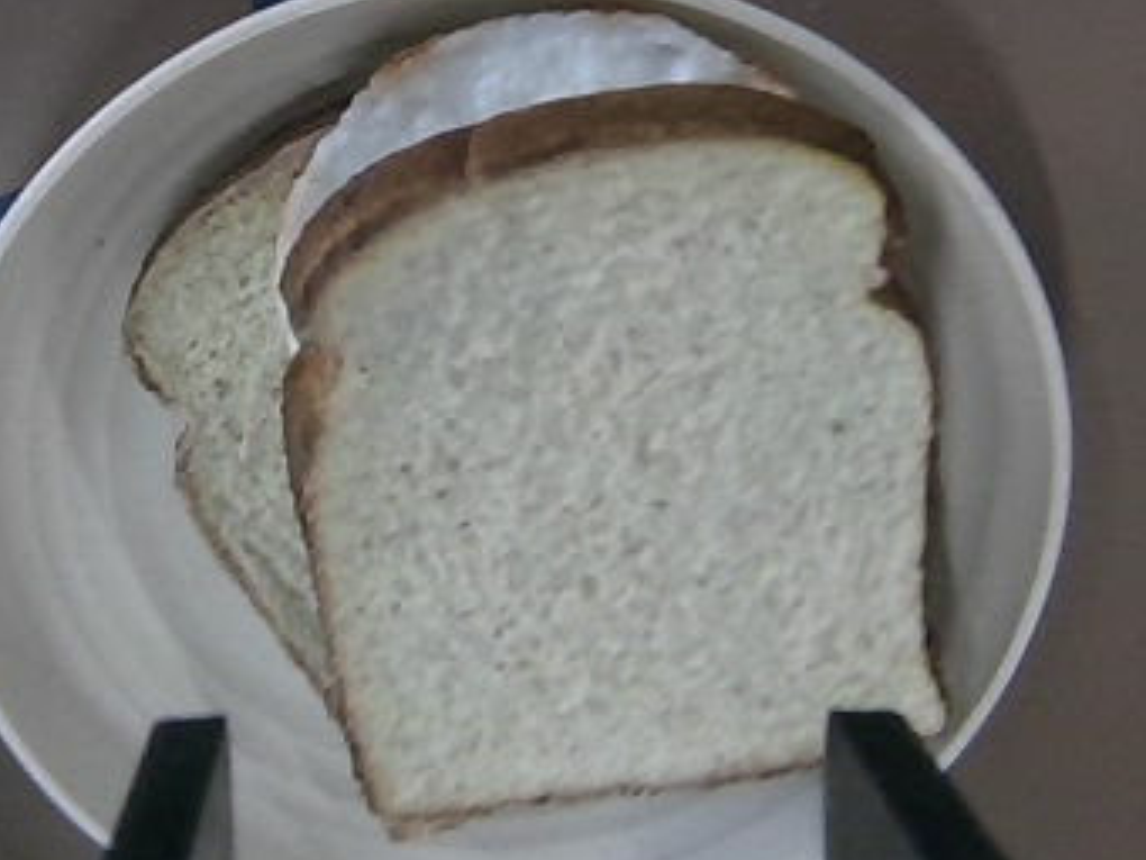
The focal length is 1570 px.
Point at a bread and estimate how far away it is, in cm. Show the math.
Pixel: (608, 399)
Opposite edges: (300, 509), (928, 384)
Apparent size = sqrt((928 - 300)^2 + (509 - 384)^2) = 640 px
Physical size: about 10.0 cm
Distance = focal length * physical size / apparent size = 1570 * 10.0 / 640 = 24.5 cm
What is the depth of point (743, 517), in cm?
25.8
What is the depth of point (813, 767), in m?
0.303
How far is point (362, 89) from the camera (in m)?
0.265
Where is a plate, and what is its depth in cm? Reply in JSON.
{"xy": [99, 618], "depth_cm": 29.7}
